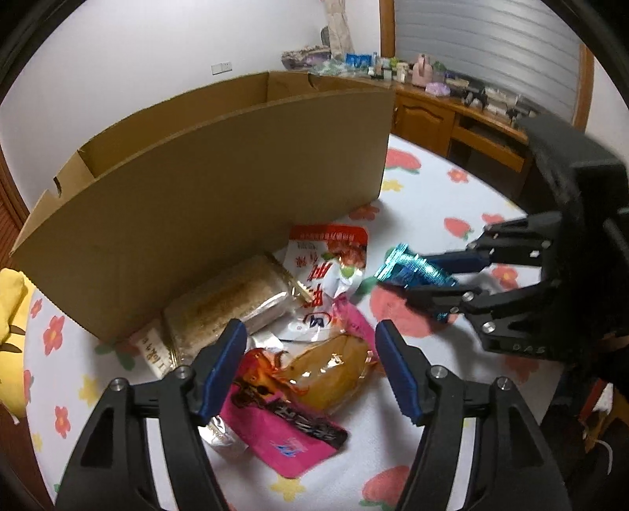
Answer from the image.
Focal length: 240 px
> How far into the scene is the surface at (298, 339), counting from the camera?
That's 15.4 cm.
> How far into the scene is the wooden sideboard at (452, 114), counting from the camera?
That's 89.2 cm.
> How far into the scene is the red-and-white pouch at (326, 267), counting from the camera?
That's 16.9 cm.
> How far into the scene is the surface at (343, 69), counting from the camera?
That's 136.2 cm.
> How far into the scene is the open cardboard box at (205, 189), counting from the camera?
That's 12.5 cm.
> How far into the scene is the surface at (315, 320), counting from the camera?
That's 15.5 cm.
